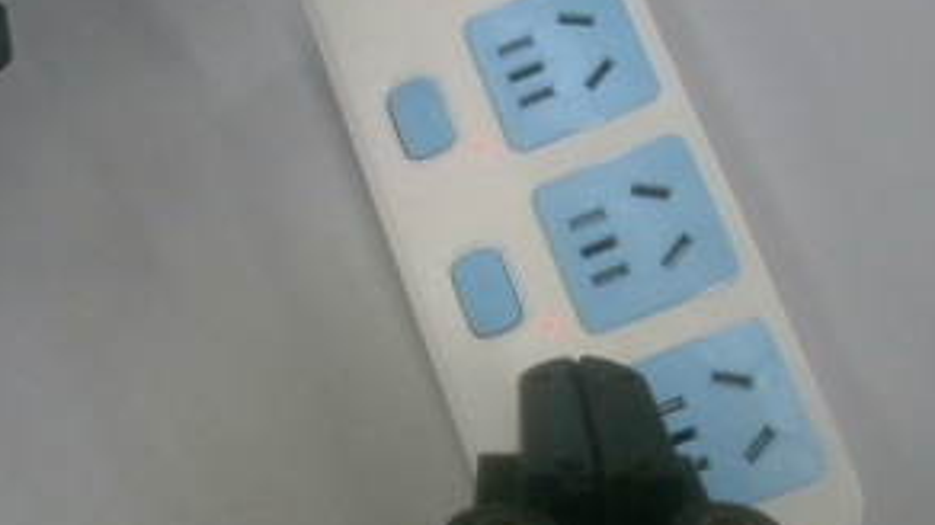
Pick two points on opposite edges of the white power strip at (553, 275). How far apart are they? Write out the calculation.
Physical size ≈ 6.9 cm
Opposite edges: (423, 332), (731, 198)
Apparent size = sqrt((731 - 423)^2 + (332 - 198)^2) = 336 px
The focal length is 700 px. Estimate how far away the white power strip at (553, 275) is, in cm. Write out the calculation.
Depth = focal length * physical size / apparent size = 700 * 6.9 / 336 = 14.4 cm
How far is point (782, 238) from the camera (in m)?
0.168
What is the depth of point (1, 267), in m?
0.187
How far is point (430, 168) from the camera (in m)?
0.149
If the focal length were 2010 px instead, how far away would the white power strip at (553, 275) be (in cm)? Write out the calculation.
Depth = focal length * physical size / apparent size = 2010 * 6.9 / 336 = 41.3 cm
